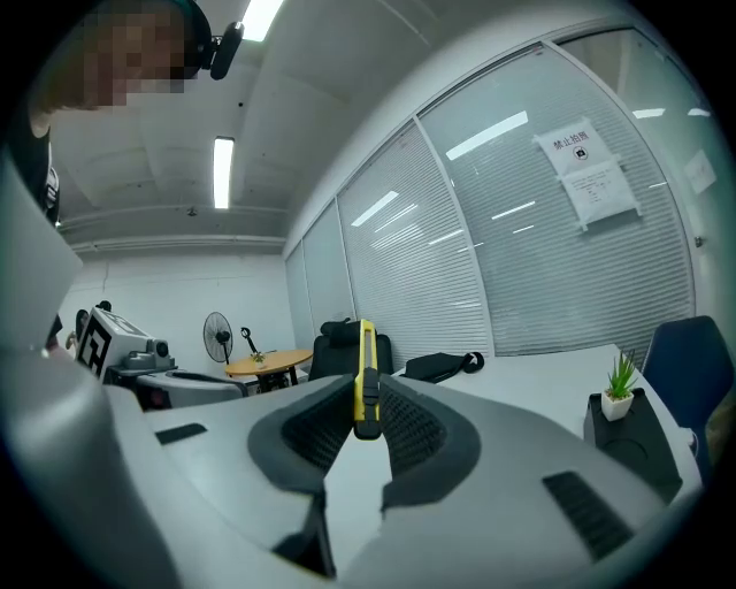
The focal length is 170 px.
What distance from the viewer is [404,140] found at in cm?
101.3

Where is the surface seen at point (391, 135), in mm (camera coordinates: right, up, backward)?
(177, 1203, -1056)

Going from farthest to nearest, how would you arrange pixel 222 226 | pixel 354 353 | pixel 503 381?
pixel 222 226 → pixel 354 353 → pixel 503 381

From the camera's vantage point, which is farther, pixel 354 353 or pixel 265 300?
pixel 265 300

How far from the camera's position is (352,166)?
4.747 feet

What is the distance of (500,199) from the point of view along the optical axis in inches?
25.62

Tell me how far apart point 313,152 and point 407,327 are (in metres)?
2.714

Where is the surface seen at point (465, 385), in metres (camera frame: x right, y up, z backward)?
(0.362, -0.351, -0.557)

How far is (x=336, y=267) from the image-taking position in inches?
69.61

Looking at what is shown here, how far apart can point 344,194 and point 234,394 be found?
72.15 inches

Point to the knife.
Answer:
(366,377)

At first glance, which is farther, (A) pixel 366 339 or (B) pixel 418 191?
(B) pixel 418 191

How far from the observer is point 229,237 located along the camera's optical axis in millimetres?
2345

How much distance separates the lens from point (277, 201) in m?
3.027

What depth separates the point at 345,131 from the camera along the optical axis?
1.500m

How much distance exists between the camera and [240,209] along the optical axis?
2.326 meters

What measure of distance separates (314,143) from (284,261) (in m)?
2.213

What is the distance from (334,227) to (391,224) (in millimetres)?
809
